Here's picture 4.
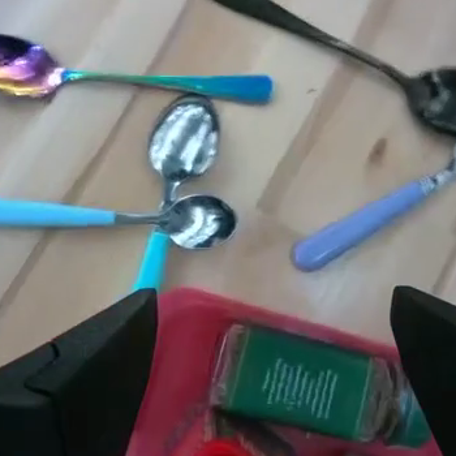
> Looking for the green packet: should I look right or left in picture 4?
right
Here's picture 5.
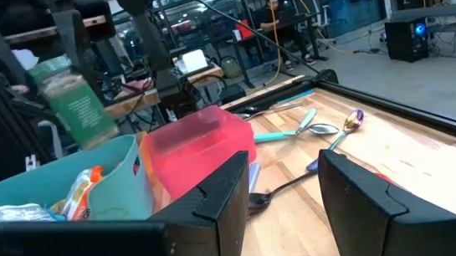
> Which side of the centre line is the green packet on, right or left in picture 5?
left
